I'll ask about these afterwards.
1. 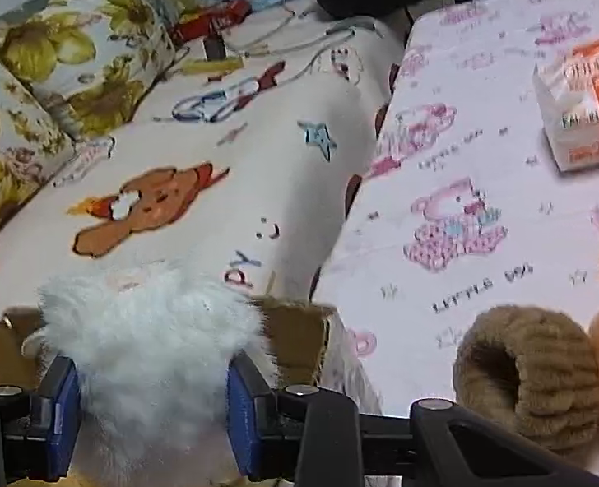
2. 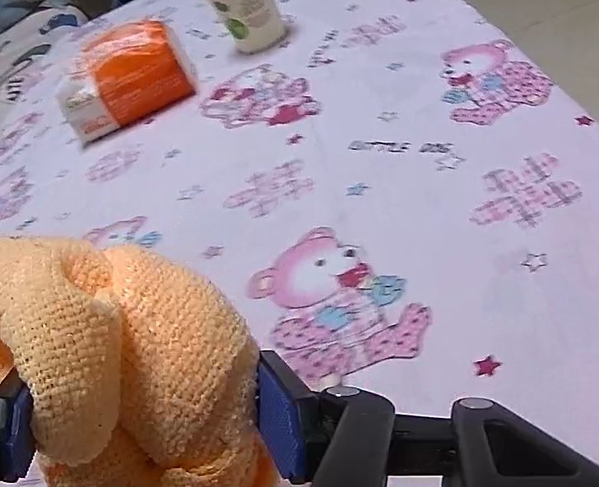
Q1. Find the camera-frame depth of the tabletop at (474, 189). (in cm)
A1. Approx. 29.0 centimeters

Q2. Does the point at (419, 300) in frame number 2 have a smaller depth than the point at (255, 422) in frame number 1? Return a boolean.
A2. False

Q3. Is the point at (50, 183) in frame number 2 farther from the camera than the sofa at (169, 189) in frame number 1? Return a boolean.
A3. False

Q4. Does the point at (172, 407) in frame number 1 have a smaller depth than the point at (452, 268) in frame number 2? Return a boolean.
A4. True

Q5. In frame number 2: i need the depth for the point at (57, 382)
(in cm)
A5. Approx. 10.0 centimeters

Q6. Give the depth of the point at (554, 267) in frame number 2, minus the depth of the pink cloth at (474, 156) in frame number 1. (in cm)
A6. -16.9 centimeters

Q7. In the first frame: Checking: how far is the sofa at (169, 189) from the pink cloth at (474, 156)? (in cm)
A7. Approx. 49.2 centimeters

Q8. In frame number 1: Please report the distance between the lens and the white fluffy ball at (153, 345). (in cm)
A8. Approx. 11.4 centimeters

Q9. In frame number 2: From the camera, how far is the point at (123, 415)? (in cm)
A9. Approx. 11.2 centimeters

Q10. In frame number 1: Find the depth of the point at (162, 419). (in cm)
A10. Approx. 11.0 centimeters

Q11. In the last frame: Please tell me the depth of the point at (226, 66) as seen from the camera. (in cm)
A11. Approx. 52.2 centimeters

